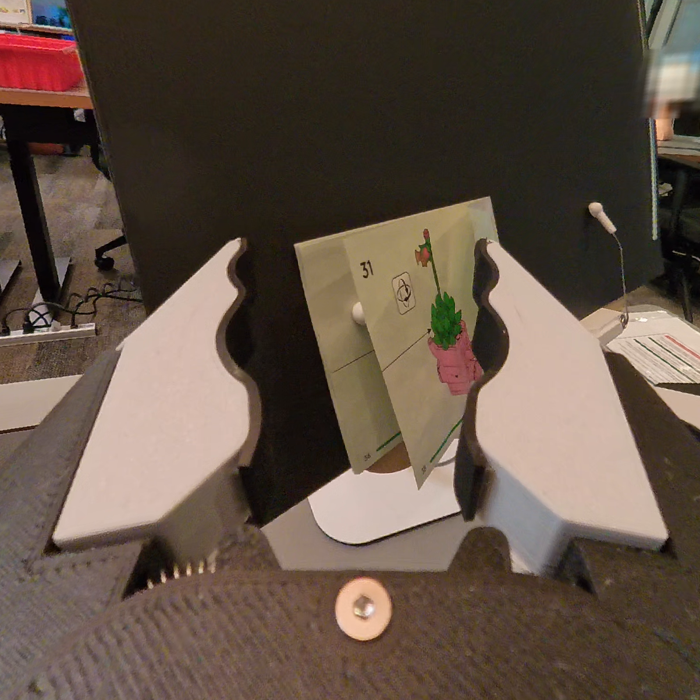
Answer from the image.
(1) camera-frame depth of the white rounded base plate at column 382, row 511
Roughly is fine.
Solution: I'd say 14in.
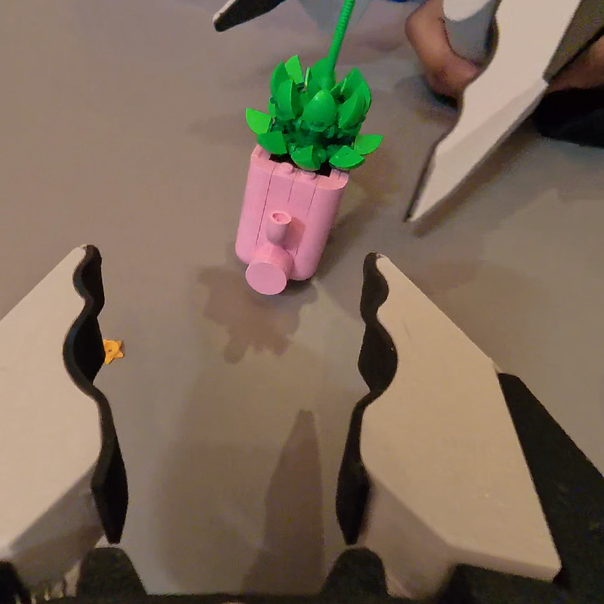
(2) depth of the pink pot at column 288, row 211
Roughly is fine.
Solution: I'd say 7in.
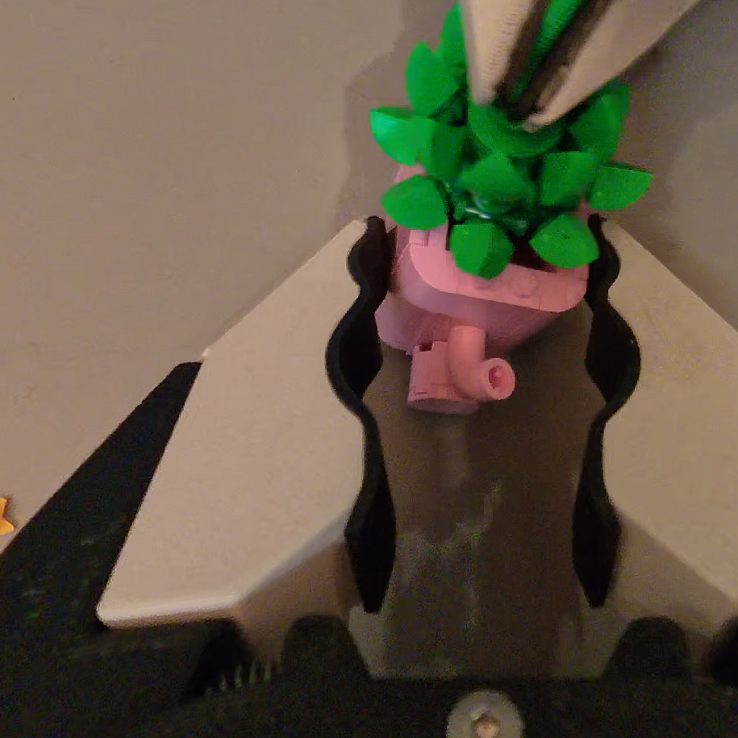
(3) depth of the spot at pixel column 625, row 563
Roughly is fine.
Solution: I'd say 3in.
